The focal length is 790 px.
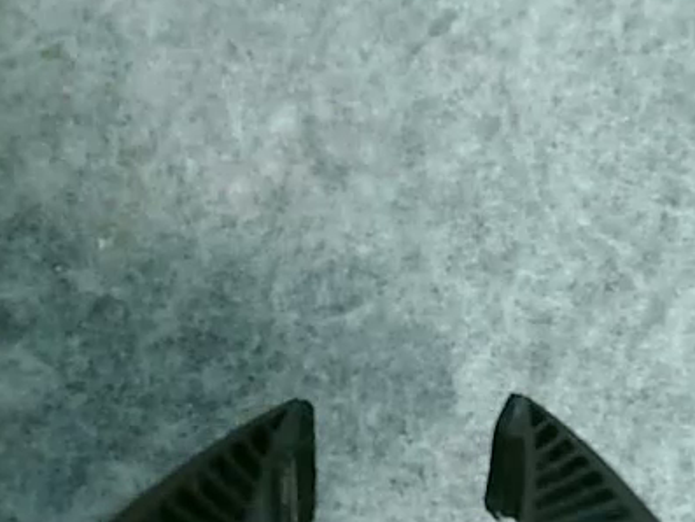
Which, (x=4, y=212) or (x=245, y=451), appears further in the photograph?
(x=4, y=212)

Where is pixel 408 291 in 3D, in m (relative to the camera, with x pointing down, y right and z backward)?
(0.005, 0.011, -0.141)

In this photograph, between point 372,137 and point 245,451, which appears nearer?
point 245,451

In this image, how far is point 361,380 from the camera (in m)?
0.14

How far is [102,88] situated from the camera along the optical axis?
0.14 m

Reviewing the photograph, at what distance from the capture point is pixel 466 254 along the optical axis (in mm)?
143

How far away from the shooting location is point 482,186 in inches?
5.68

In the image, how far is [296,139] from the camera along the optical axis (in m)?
0.14

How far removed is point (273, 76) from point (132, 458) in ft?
0.23

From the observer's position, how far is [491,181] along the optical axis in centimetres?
14.5

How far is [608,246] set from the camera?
14.6 centimetres

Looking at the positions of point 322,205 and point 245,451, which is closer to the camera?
point 245,451

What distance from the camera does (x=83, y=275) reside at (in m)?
0.13

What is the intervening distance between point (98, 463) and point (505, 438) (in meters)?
0.07

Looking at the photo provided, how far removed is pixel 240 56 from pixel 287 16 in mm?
11

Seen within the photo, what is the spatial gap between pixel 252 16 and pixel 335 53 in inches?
0.62

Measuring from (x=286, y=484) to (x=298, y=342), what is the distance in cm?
3.3

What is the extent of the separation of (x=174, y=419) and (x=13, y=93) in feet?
0.20

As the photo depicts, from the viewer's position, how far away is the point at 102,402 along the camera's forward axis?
5.20 inches

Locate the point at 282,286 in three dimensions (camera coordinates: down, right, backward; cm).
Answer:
(0.4, -1.1, -13.8)

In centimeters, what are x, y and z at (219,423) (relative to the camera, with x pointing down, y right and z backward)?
(2.7, -2.2, -13.4)
